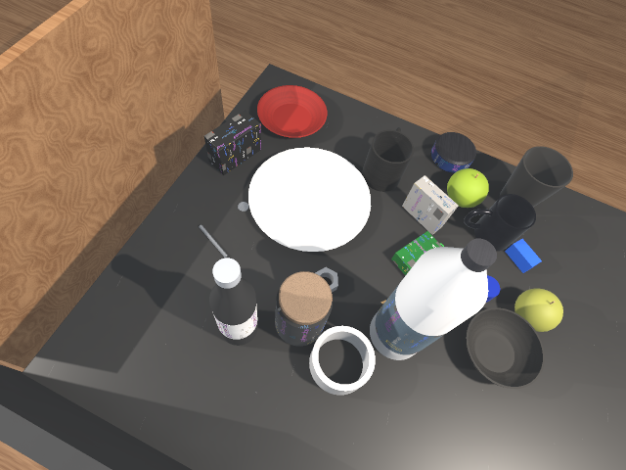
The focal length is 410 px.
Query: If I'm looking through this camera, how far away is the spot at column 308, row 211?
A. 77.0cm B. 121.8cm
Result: A
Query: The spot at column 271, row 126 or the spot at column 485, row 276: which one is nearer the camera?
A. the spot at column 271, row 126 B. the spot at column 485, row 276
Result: B
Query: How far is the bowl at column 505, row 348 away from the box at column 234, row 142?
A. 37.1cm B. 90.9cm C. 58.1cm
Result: C
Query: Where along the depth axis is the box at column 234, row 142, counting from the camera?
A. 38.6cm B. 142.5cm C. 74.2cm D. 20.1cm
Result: C
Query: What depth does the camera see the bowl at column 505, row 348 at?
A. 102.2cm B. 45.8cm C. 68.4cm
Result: C
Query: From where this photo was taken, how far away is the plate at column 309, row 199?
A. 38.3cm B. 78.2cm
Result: B
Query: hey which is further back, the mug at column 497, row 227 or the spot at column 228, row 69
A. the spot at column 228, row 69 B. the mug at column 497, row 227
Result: A
